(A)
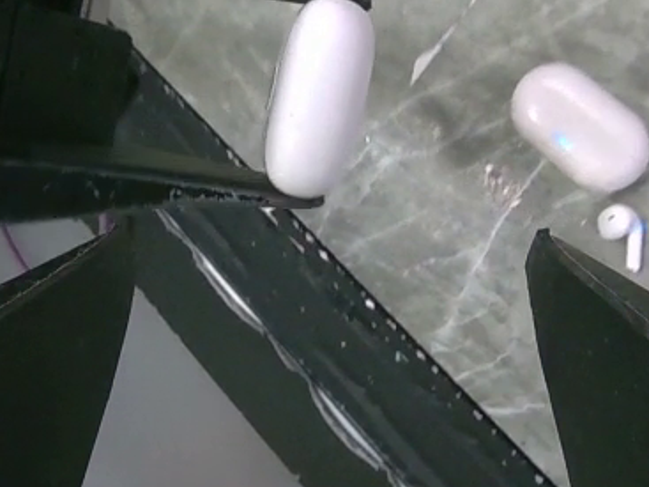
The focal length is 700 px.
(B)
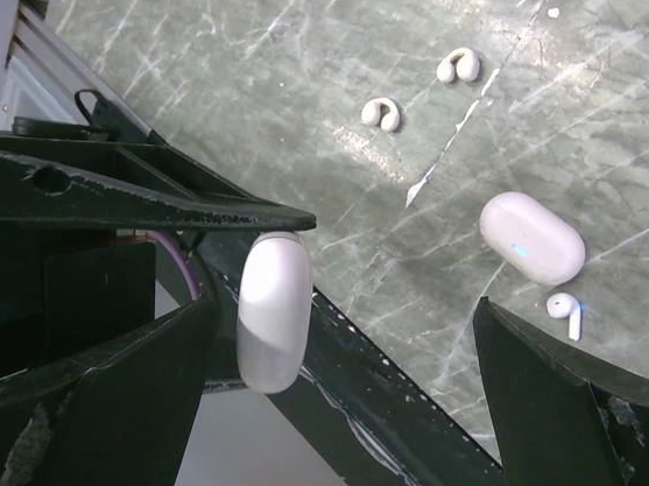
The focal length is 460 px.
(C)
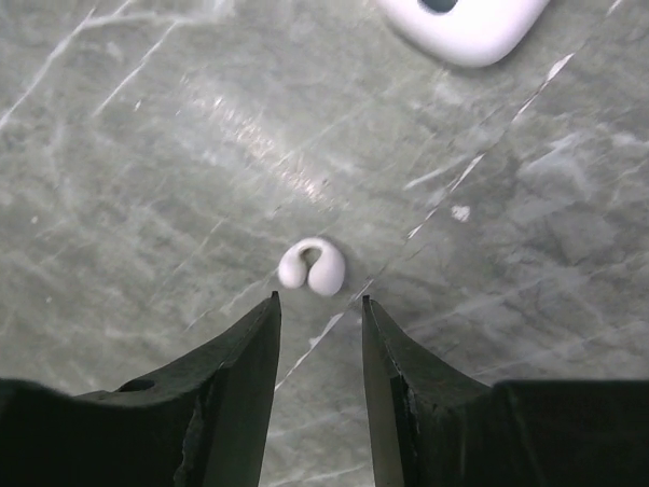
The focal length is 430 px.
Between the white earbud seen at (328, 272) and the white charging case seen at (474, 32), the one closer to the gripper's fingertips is the white earbud.
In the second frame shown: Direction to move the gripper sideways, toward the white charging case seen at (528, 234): right.
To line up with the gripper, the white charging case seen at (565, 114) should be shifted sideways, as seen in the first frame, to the left.
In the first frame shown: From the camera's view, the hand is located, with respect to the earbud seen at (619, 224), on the left.
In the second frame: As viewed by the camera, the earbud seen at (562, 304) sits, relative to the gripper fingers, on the right.
